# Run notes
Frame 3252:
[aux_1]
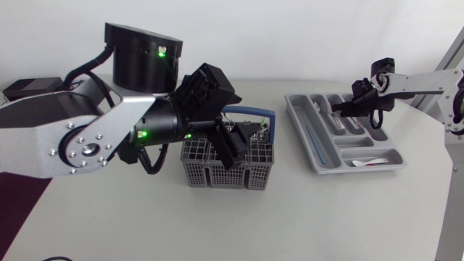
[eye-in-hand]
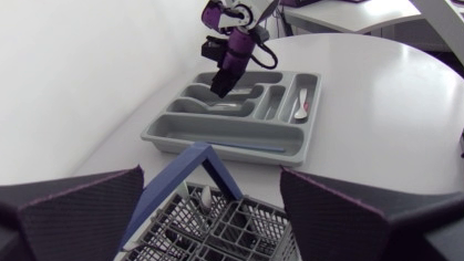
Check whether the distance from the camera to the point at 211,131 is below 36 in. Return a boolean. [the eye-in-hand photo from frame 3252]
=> true
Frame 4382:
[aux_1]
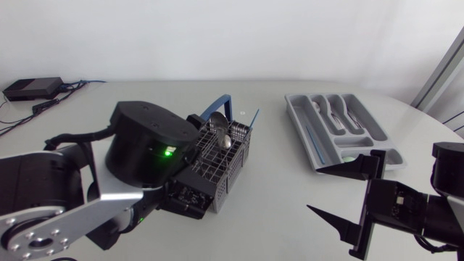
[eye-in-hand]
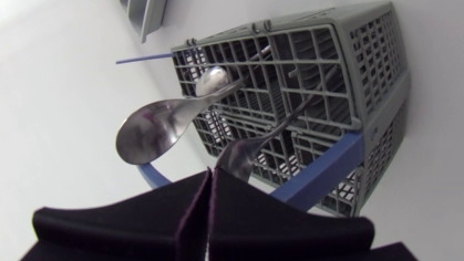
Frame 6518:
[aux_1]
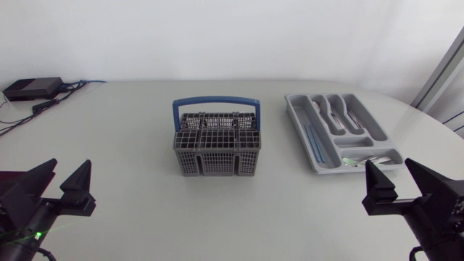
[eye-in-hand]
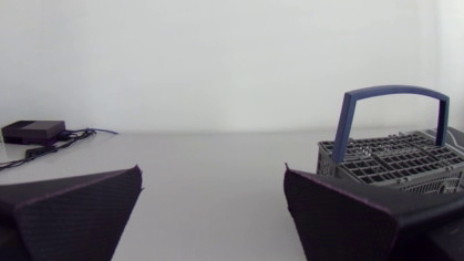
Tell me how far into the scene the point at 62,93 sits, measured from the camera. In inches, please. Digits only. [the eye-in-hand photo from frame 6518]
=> 29.6
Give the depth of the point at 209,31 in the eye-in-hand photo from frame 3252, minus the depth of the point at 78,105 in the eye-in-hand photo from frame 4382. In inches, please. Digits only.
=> 17.8
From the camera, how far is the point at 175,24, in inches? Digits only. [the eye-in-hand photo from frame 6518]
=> 28.2
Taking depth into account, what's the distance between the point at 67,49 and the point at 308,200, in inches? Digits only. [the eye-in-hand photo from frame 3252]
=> 28.6
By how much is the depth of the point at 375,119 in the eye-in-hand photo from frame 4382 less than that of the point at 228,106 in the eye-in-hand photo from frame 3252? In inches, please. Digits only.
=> 18.0
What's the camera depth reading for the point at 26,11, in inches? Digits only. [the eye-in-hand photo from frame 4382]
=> 24.5
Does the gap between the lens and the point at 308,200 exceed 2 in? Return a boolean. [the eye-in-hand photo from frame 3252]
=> true
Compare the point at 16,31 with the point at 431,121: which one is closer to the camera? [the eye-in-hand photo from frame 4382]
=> point at 431,121
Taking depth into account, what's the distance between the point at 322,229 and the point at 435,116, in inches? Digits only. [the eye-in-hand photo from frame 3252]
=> 19.9
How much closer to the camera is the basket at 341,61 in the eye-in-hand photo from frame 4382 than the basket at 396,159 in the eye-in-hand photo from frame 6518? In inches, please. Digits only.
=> 6.9
